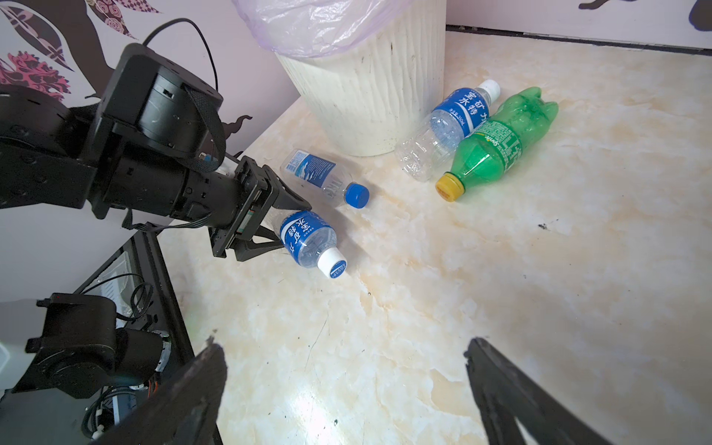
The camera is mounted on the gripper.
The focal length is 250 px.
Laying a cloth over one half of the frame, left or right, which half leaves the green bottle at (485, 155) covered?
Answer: right
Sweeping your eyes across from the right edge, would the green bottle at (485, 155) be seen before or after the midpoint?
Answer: before
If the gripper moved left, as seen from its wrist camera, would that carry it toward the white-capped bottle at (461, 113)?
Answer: no
